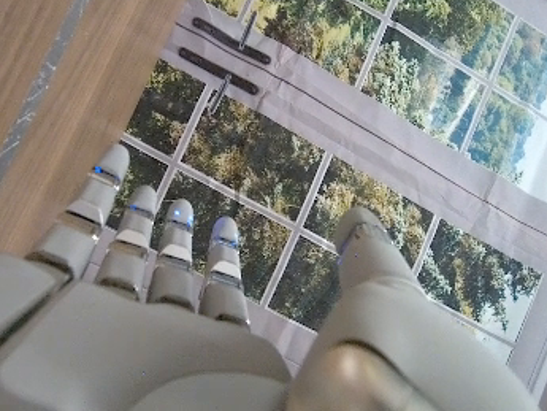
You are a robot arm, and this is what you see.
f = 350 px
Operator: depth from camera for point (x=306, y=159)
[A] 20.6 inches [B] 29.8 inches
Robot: [A]
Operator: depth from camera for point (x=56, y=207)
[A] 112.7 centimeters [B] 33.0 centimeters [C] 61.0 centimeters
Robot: [B]
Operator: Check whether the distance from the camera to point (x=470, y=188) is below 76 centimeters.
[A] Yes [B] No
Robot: [A]
